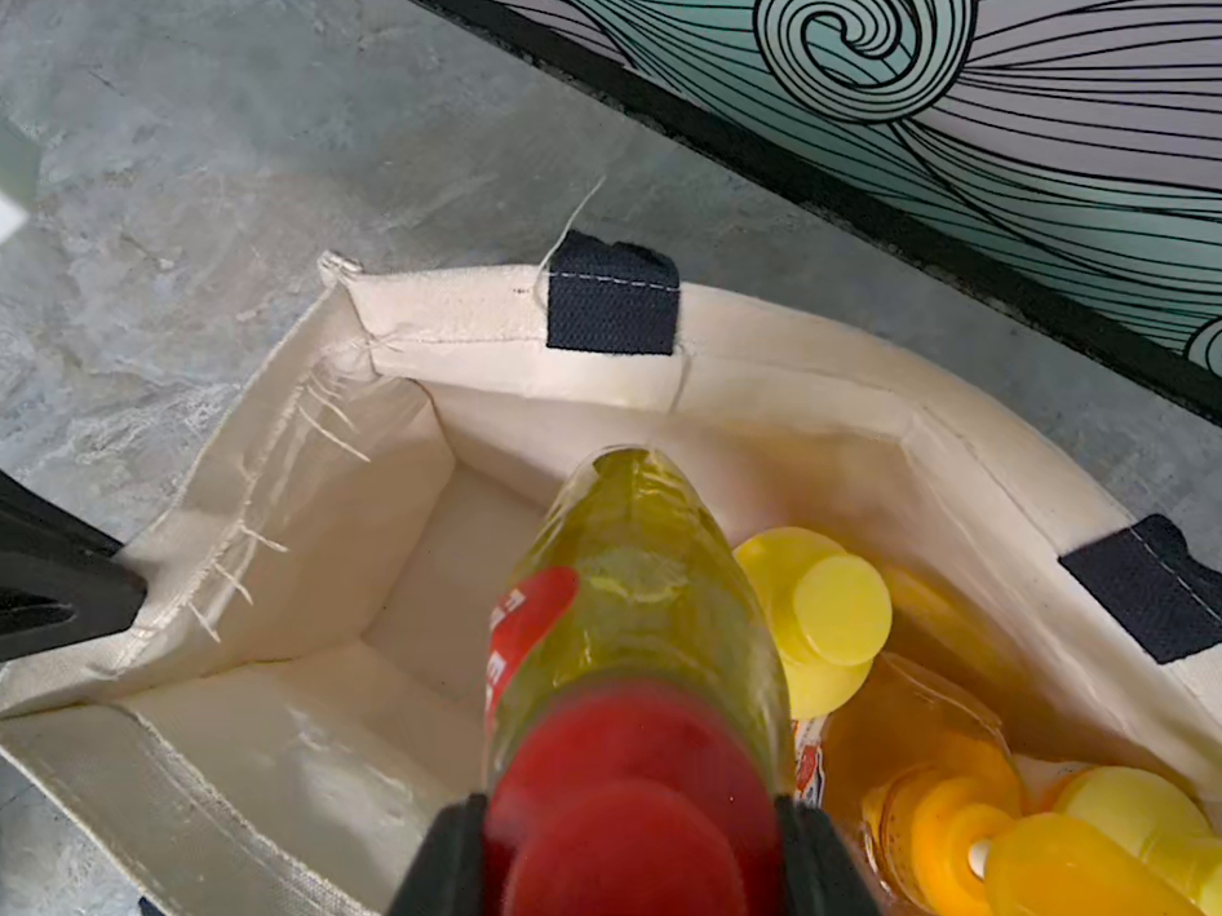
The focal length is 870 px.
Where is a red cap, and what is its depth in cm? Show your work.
Pixel: (632, 839)
Edges: (494, 892), (779, 879)
Apparent span = sqrt((779 - 494)**2 + (892 - 879)**2) = 285 px
Physical span ~ 2.7 cm
Depth = focal length * physical span / apparent span = 870 * 2.7 / 285 = 8.2 cm
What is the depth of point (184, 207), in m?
0.497
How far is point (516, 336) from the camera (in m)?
0.277
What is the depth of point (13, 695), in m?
0.210
